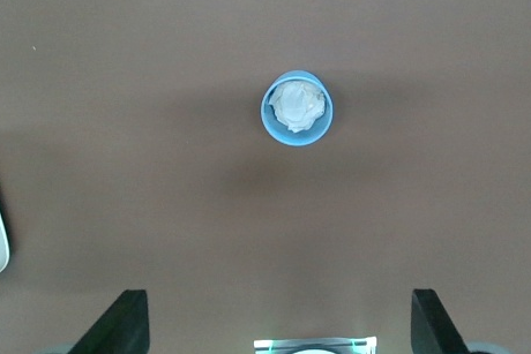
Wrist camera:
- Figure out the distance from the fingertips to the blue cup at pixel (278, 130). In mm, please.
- About 367 mm.
